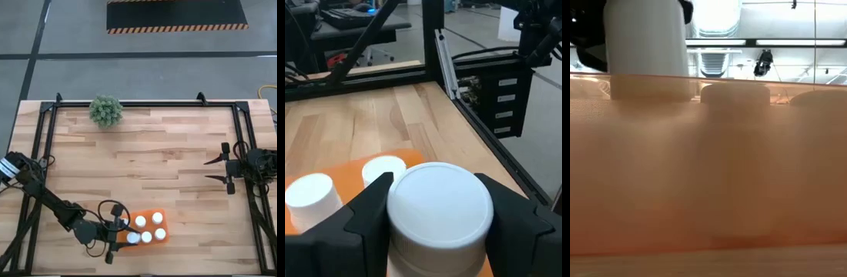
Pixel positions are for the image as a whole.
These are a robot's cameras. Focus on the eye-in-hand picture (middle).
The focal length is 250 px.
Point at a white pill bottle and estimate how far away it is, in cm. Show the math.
Position in the image: (438, 217)
Endpoints: (389, 219), (492, 219)
Apparent size = 492 − 389 = 103 px
Real size ≈ 3.3 cm
Depth = focal length × real size ÷ apparent size = 250 × 3.3 ÷ 103 = 8.0 cm
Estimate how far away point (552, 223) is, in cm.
6.4
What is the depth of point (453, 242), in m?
0.077
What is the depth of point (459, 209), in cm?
8.6
